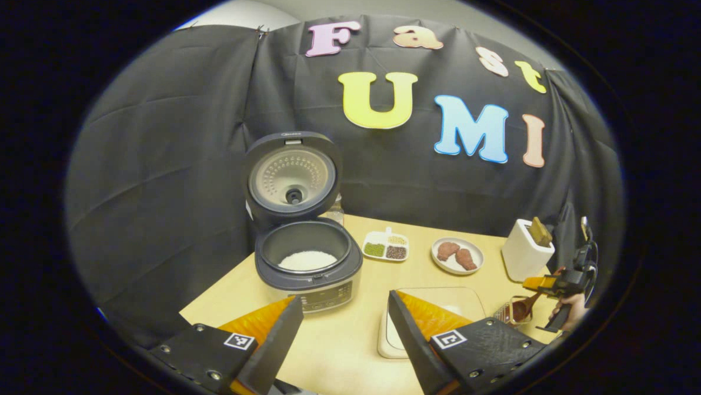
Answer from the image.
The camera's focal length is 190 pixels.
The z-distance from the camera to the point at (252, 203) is 0.41 m.
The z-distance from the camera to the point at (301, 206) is 0.49 m.
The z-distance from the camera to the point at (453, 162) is 0.70 m.
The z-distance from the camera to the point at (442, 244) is 0.62 m.
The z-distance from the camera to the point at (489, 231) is 0.73 m.
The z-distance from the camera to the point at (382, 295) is 0.42 m.
